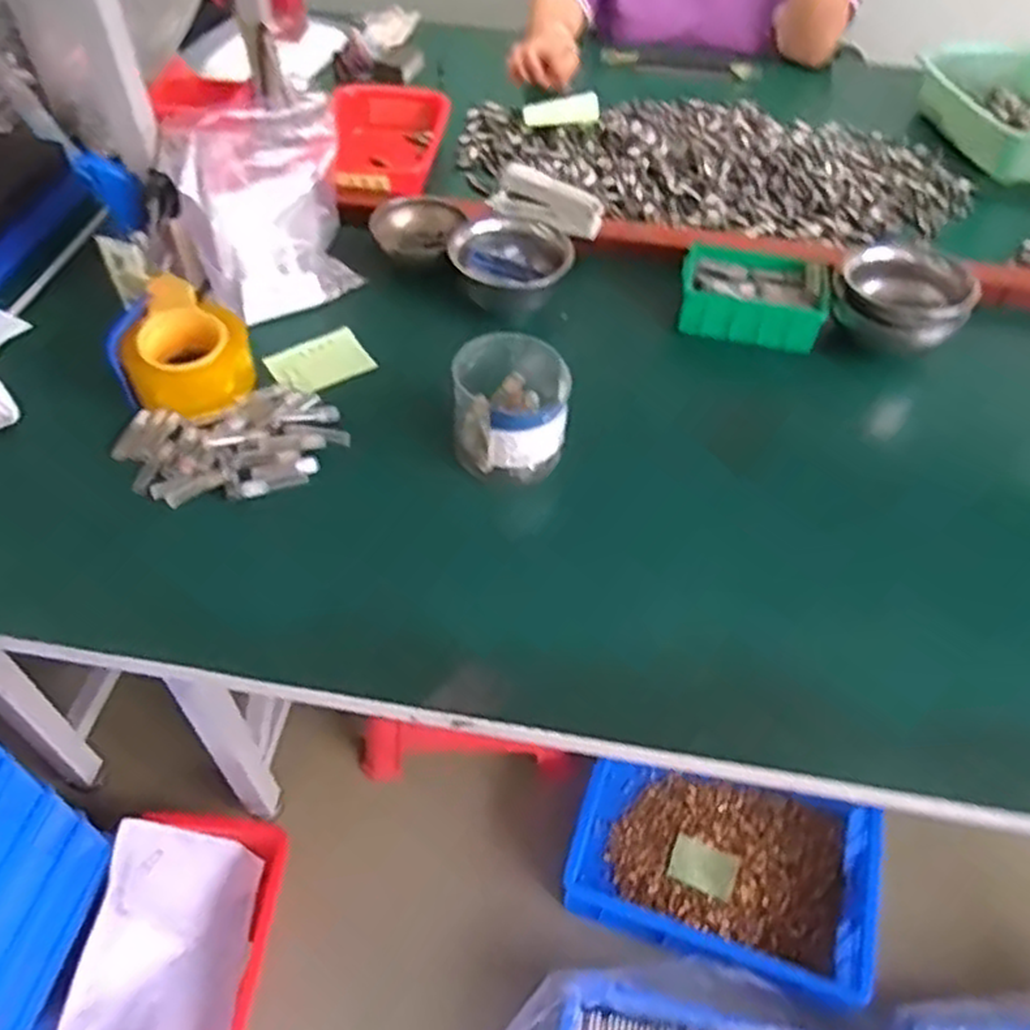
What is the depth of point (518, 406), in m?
0.69
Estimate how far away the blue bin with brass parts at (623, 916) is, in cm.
117.3
